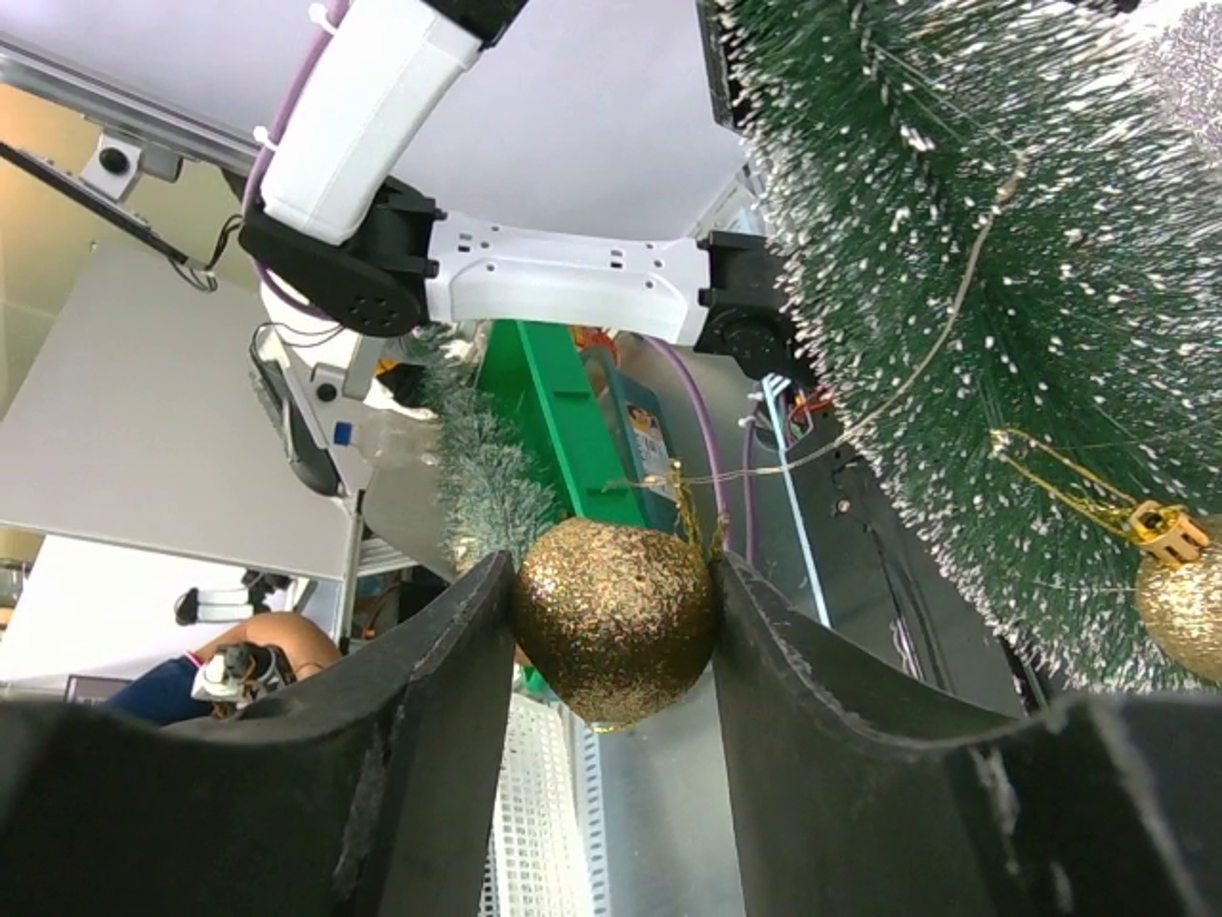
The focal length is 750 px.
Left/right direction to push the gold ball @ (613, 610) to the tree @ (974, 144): right.
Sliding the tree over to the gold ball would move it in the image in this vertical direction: down.
